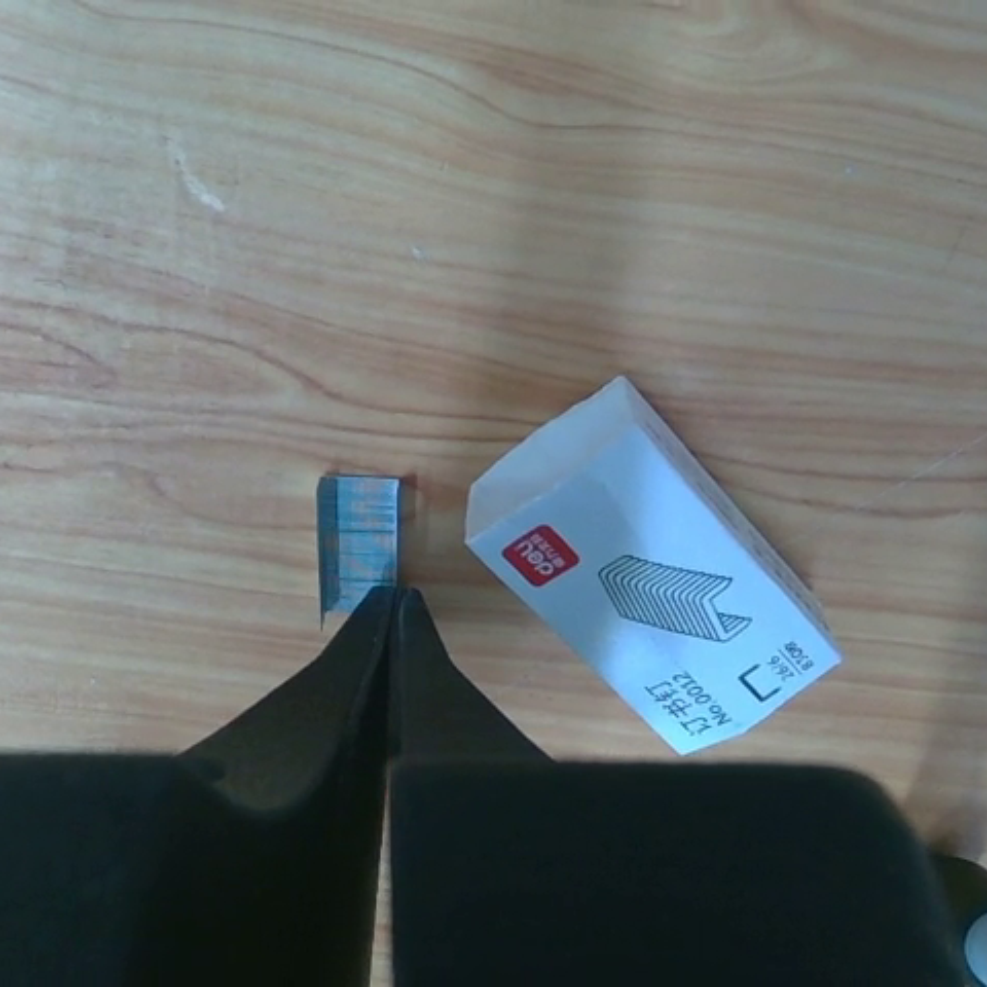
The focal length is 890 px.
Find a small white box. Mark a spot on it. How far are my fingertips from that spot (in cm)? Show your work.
Where the fingertips would meet: at (394, 605), depth ~ 14.9 cm
Small white box: at (609, 533), depth ~ 12.3 cm
Forward = object depth - fingertip depth = 12.3 - 14.9 = -2.6 cm
Right of the fingertips ~ 3.1 cm
Down from the fingertips ~ -1.3 cm
Straight-line distance = sqrt(forward**2 + right**2 + down**2) = sqrt((-2.6)**2 + 3.1**2 + (-1.3)**2) = 4.2 cm
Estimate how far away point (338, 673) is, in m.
0.10
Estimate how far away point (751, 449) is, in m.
0.14
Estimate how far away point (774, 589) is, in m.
0.13
